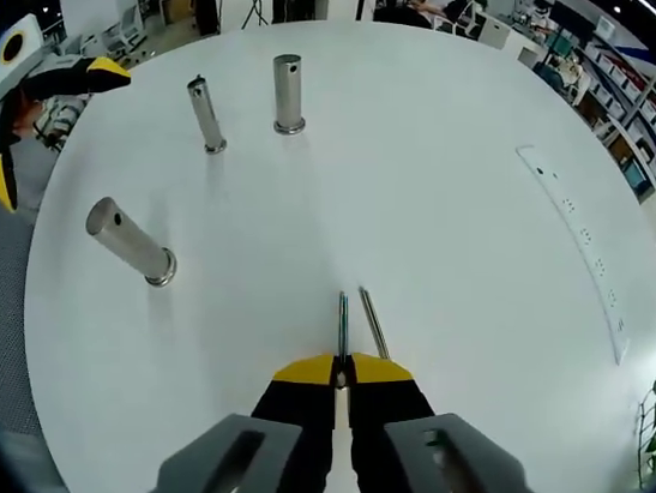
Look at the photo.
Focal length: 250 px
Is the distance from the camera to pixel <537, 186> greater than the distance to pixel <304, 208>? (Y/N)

Y

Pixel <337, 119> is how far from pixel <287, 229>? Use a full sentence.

A straight line from pixel <287, 229> to pixel <337, 119> would be 12.0 cm long.

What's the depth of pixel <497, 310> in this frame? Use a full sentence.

The z-distance from the camera to pixel <497, 310> is 14.0 cm.

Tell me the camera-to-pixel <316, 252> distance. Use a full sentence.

In camera coordinates, pixel <316, 252> has a depth of 15.1 cm.

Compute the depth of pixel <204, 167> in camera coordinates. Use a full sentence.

In camera coordinates, pixel <204, 167> has a depth of 17.5 cm.

